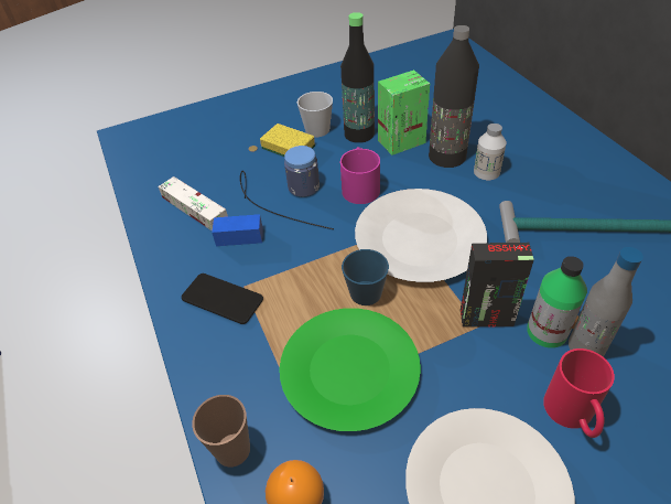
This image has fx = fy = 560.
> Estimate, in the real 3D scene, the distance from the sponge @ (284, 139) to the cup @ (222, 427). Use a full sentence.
The vector from the sponge @ (284, 139) to the cup @ (222, 427) has a length of 0.734 meters.
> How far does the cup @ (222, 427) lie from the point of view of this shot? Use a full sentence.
The depth of the cup @ (222, 427) is 0.859 meters.
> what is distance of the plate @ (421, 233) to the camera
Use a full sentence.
The camera is separated from the plate @ (421, 233) by 1.151 meters.
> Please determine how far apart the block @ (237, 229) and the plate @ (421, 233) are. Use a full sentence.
The distance of the block @ (237, 229) from the plate @ (421, 233) is about 0.376 meters.
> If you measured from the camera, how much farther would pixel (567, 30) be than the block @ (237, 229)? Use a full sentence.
Pixel (567, 30) sits deeper in the scene than the block @ (237, 229), by 0.205 meters.
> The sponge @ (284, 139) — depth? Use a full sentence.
Relative to the camera, the sponge @ (284, 139) sits at a depth of 1.354 meters.
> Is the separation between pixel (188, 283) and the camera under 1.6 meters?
yes
